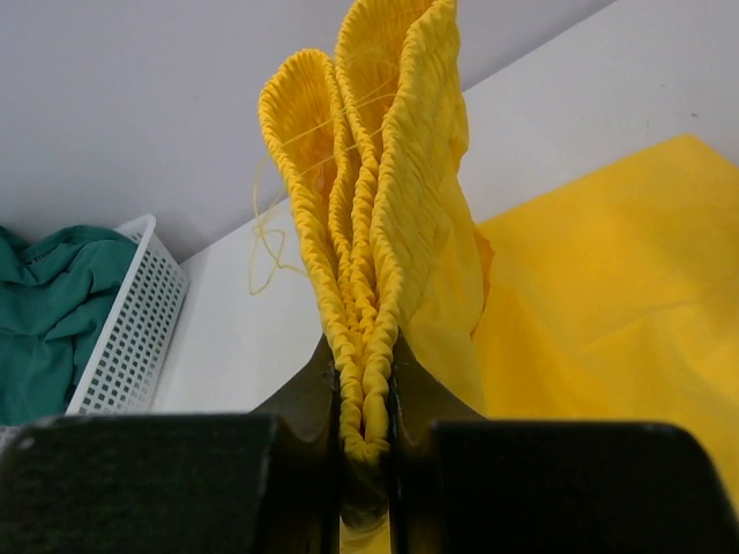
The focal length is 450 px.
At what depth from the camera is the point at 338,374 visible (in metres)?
0.104

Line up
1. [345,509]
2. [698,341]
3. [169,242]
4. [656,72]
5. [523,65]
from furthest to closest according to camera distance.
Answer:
1. [169,242]
2. [523,65]
3. [656,72]
4. [698,341]
5. [345,509]

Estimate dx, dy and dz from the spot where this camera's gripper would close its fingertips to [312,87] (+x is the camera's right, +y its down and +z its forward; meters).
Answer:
(-0.022, -0.095, 0.032)

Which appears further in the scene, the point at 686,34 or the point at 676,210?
the point at 686,34

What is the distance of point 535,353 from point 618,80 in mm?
313

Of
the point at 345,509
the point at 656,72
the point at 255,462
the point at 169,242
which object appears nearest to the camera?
the point at 255,462

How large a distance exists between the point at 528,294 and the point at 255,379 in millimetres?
285

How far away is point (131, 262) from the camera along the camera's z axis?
0.551 meters

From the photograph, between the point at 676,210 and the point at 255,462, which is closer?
the point at 255,462

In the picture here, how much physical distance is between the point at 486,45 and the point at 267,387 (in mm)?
467

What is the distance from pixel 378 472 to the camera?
0.292 feet

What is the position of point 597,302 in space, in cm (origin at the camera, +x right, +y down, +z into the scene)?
(16.3, 1.6, 32.7)

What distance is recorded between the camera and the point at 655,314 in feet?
0.979

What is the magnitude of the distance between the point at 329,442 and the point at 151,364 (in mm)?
539

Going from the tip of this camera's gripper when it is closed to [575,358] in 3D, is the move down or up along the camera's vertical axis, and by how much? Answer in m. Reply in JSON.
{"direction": "down", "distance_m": 0.036}

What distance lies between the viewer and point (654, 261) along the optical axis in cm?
32.0

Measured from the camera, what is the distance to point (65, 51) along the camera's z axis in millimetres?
468

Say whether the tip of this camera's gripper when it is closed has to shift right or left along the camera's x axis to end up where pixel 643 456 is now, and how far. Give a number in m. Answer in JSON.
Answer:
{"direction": "right", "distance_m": 0.023}

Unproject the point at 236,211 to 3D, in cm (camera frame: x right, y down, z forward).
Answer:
(-19.3, -9.8, 65.1)

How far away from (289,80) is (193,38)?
38.4cm

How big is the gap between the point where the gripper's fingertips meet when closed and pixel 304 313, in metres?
0.351

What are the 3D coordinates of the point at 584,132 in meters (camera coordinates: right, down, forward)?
(0.206, -0.143, 0.436)

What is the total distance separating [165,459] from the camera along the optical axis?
35mm

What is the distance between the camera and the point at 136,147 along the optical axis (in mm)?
556

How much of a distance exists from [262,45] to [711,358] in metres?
0.499

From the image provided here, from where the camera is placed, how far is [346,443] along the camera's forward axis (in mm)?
90

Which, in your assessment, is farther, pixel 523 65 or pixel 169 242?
pixel 169 242
